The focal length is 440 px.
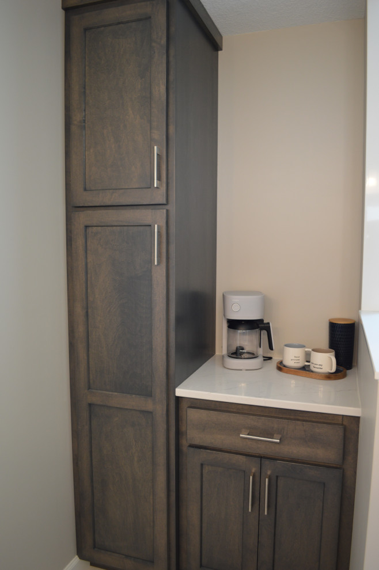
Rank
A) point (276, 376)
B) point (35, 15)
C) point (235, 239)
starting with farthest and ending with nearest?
point (235, 239) > point (276, 376) > point (35, 15)

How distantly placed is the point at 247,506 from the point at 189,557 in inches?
13.6

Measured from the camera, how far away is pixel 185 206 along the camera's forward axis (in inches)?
67.9

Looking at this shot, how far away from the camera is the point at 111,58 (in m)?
1.64

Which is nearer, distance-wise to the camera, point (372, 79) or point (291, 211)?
point (372, 79)

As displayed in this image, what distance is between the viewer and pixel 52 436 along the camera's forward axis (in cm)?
168

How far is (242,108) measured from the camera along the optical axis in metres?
2.09

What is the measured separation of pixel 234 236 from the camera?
84.7 inches

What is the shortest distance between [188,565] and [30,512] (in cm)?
66

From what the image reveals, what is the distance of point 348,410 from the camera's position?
1.46 metres

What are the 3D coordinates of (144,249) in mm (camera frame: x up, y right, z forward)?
(133, -170, 1641)

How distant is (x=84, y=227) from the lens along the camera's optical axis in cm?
172

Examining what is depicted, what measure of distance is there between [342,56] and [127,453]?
192cm

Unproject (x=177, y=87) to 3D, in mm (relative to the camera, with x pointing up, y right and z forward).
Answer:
(720, -45, 1591)

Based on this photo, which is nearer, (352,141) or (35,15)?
(35,15)

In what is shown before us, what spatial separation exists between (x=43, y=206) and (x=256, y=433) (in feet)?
3.75

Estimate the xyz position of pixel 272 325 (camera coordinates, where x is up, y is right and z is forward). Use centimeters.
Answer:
(-20, 40, 212)

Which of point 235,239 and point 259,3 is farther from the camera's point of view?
point 235,239

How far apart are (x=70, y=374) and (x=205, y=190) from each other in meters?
0.99

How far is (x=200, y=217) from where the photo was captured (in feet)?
6.26

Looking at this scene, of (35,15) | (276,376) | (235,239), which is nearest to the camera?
(35,15)

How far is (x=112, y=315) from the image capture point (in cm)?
171

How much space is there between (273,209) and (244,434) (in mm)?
1052
